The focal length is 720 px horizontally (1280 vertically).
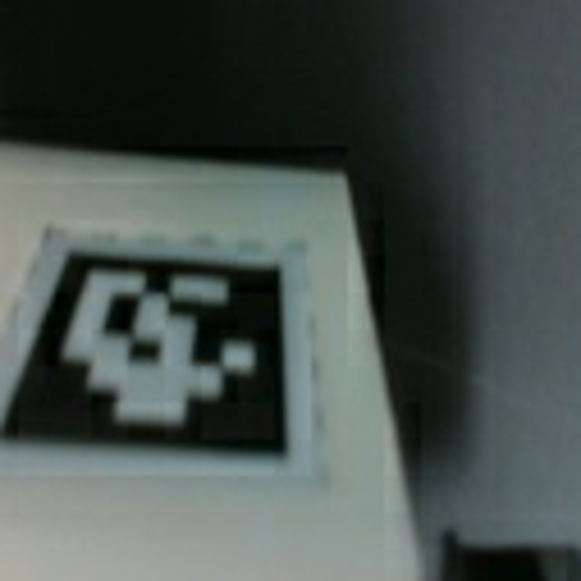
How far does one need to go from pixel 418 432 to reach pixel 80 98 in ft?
0.156

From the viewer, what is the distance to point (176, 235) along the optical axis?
7.2cm

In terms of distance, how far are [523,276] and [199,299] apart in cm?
4.4

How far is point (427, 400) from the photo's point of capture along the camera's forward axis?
0.302 ft

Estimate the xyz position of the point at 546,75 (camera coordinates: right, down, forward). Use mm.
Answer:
(30, -14, 83)

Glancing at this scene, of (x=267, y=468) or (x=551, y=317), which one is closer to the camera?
(x=267, y=468)

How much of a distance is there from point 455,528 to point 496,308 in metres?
0.018

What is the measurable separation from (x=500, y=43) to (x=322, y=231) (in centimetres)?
2.5

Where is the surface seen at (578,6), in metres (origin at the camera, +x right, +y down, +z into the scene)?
(0.033, -0.018, 0.082)

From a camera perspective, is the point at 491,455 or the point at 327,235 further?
the point at 491,455

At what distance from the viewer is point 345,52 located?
8.2cm

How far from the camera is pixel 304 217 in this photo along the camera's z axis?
7.7 cm

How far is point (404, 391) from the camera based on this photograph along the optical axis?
0.092 m

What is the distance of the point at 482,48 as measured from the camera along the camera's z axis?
0.271 feet

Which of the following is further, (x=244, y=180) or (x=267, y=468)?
(x=244, y=180)

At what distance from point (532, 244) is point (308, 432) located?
4.6cm

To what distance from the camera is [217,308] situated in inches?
2.49

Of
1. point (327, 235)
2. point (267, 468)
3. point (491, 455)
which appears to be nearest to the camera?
point (267, 468)

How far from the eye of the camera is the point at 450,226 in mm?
87

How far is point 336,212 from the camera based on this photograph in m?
0.078

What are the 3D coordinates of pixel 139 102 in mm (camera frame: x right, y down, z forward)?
(-17, -12, 82)

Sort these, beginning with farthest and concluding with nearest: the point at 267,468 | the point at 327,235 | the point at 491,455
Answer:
1. the point at 491,455
2. the point at 327,235
3. the point at 267,468
